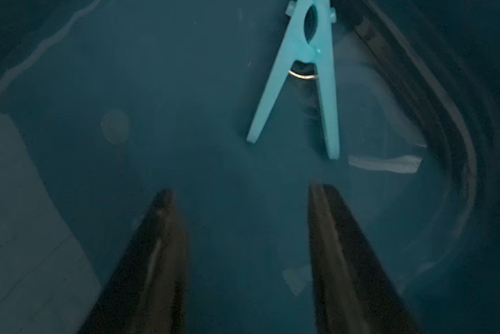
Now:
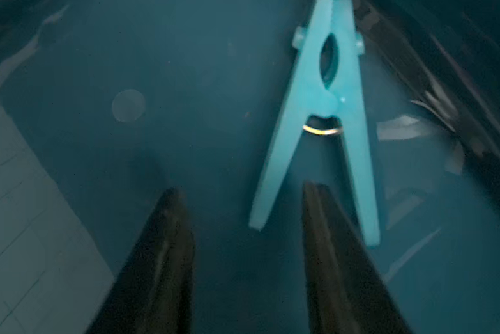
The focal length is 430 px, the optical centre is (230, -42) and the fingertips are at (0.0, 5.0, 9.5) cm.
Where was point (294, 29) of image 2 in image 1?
[287, 3]
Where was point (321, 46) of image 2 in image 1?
[305, 13]
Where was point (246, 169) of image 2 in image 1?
[247, 102]
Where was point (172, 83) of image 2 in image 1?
[195, 32]
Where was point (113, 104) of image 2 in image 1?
[151, 44]
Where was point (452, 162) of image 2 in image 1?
[394, 102]
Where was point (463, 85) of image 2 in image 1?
[404, 50]
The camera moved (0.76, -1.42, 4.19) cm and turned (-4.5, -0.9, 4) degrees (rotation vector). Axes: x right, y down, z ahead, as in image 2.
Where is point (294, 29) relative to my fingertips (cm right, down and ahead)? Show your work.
Same point in image 1: (287, 3)
Lens distortion: small
Without the rotation = (287, 3) rotated by (4.5, 0.9, -4) degrees = (295, -35)
Disparity in y = -35 - 29 = -64 px
Pixels from centre = -35 - (-42) = 7 px
Depth = (focal length · move down - pixels from centre · move ahead) / disparity = (430 · (-1.42) - 7 · 4.19) / (-64) = (-610.6 - 29.33) / (-64) = -639.93 / (-64) = 10.0 cm
Right of the camera = (x - centre x) · depth / focal length = (294 - 230) · 10.0 / 430 = 1.5 cm
Down from the camera = (y - centre y) · depth / focal length = (29 - (-42)) · 10.0 / 430 = 1.7 cm
Offset = (right, down, depth) - fingertips = (1.5, 1.7, 10.0) - (0.0, 5.0, 9.5) = (1.5, -3.3, 0.5) cm
Between the fingers? no
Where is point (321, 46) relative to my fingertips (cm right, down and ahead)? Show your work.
Same point in image 1: (305, 13)
Lens distortion: small
Without the rotation = (305, 13) rotated by (4.5, 0.9, -4) degrees = (314, -26)
Disparity in y = -26 - 46 = -72 px
Pixels from centre = -26 - (-42) = 16 px
Depth = (focal length · move down - pixels from centre · move ahead) / disparity = (430 · (-1.42) - 16 · 4.19) / (-72) = (-610.6 - 67.04) / (-72) = -677.64 / (-72) = 9.4 cm
Right of the camera = (x - centre x) · depth / focal length = (321 - 230) · 9.4 / 430 = 2.0 cm
Down from the camera = (y - centre y) · depth / focal length = (46 - (-42)) · 9.4 / 430 = 1.9 cm
Offset = (right, down, depth) - fingertips = (2.0, 1.9, 9.4) - (0.0, 5.0, 9.5) = (2.0, -3.1, -0.1) cm
Between the fingers? no
